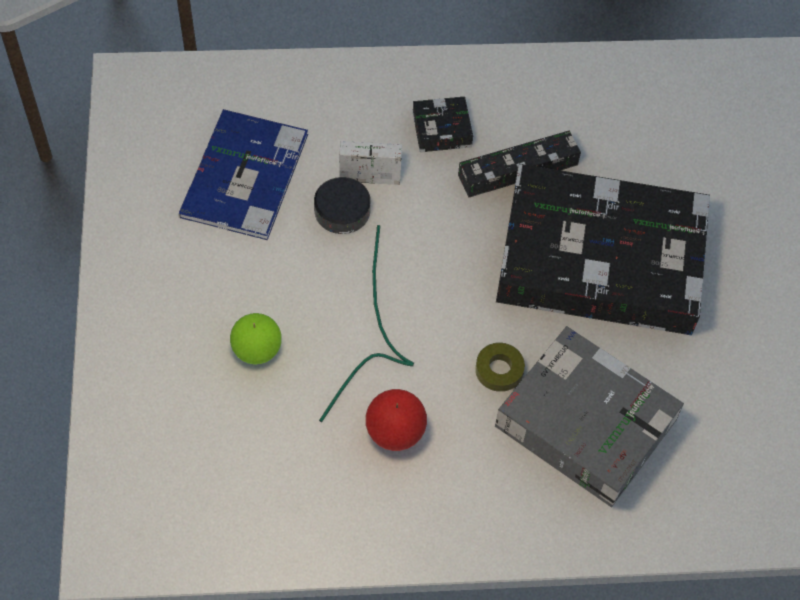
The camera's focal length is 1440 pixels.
What distance is the book at (244, 174) from the camera at?

Around 7.2 feet.

Distance of the can at (342, 205) from the lens?

Around 7.0 feet.

how much farther is the spot at (439, 31) compared to the box at (509, 159)

Around 3.9 feet.

